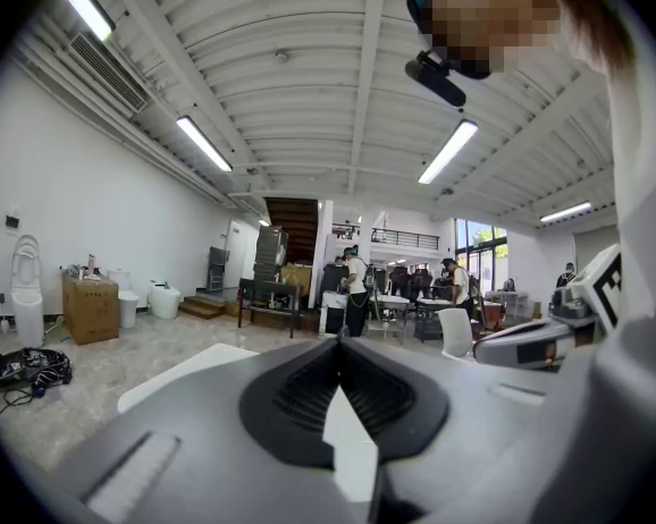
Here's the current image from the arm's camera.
pixel (230,176) farther than pixel (224,353) by ... 2.03m
pixel (193,155) distance from viewpoint ... 2.27m
camera-nearest of pixel (420,348) and pixel (241,112) ... pixel (241,112)
pixel (279,177) observed depth ... 3.09m
